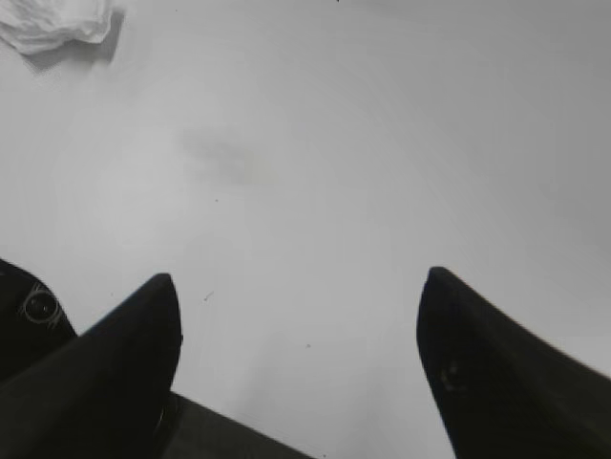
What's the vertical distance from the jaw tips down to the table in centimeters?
17.4 centimetres
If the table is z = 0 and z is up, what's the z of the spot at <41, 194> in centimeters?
0.0 centimetres
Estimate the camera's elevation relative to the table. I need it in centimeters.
29.6 centimetres
